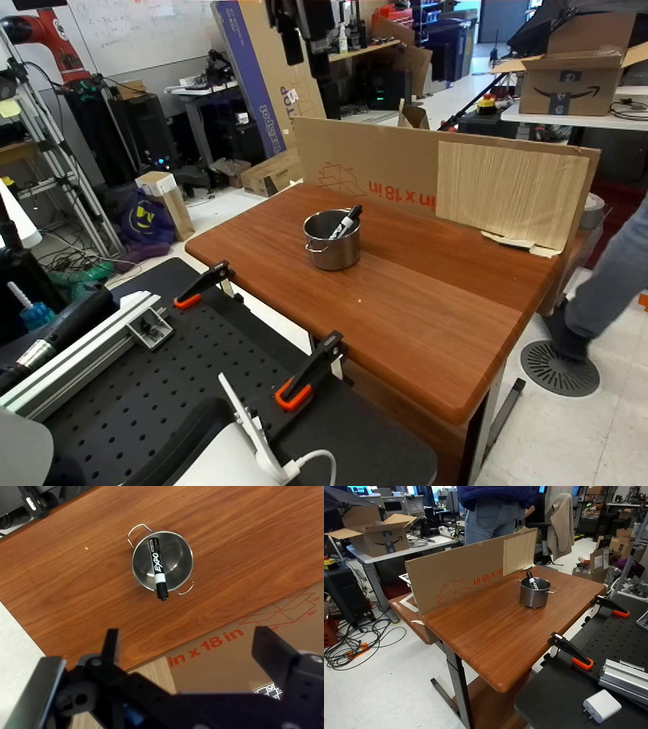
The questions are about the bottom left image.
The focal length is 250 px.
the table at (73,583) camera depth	45.0 cm.
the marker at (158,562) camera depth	39.4 cm.
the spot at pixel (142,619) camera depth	50.2 cm.
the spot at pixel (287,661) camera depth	13.0 cm.
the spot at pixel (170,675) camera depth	47.1 cm.
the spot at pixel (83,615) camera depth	48.0 cm.
